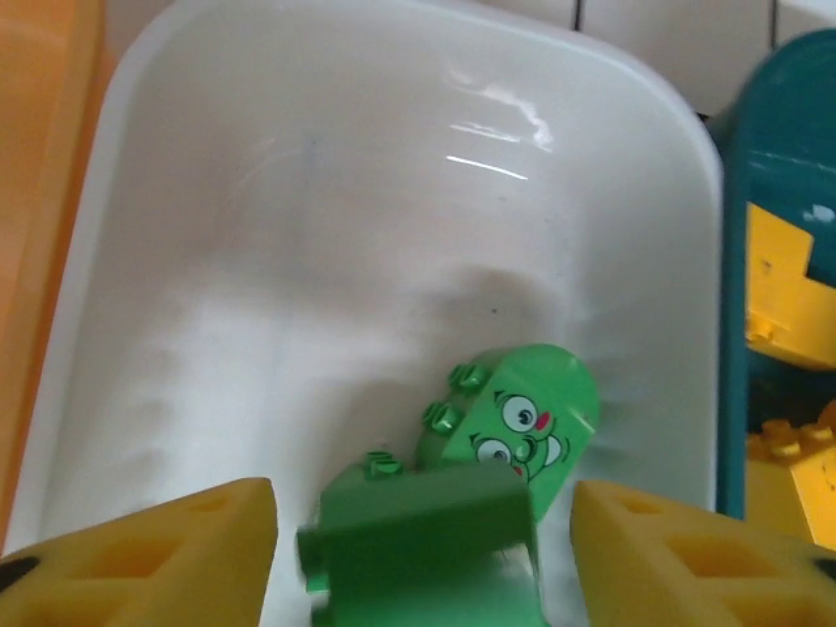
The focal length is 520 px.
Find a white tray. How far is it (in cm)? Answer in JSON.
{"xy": [327, 235], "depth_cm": 18.2}
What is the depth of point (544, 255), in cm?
19.6
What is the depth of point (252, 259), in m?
0.175
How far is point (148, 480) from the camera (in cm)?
15.3
